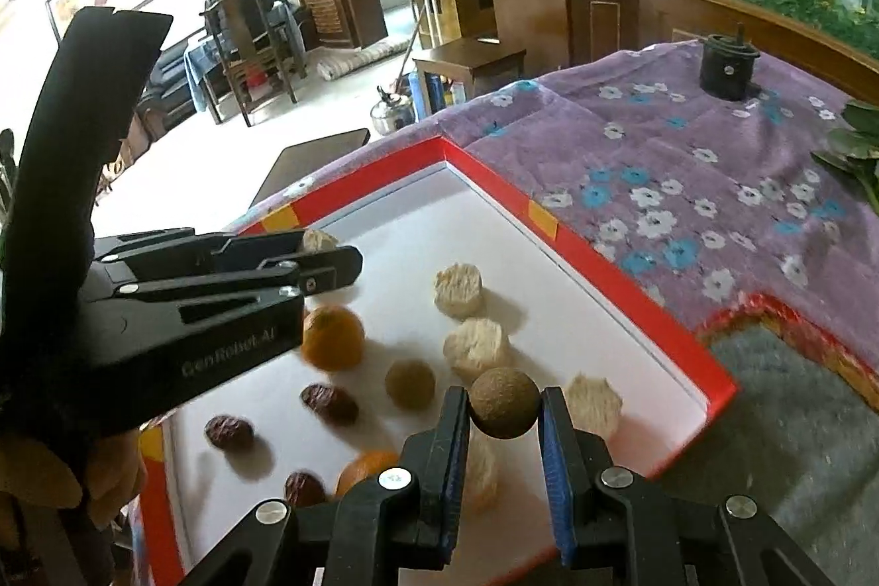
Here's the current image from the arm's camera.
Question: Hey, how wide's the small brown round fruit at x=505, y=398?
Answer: 1.9 cm.

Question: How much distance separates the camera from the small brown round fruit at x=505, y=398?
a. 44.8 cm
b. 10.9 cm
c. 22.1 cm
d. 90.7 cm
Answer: b

